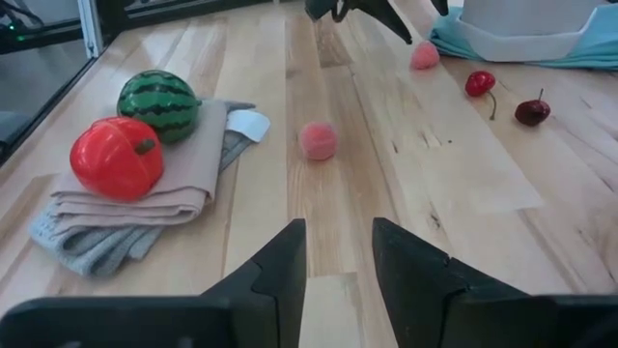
Suppose the cloth at (593, 54) and a cup placed at the exact middle of the image trade positions. Which way does the cloth at (593, 54) travel, right or left? Answer: Left
Viewing this photo on a small screen that starts at the top and scrolls down, which of the striped green melon or the red tomato at (117, 154) comes into view last? Answer: The red tomato
Does a band rising from the image's bottom edge touch the red tomato at (117, 154) before it touches the striped green melon? Answer: Yes
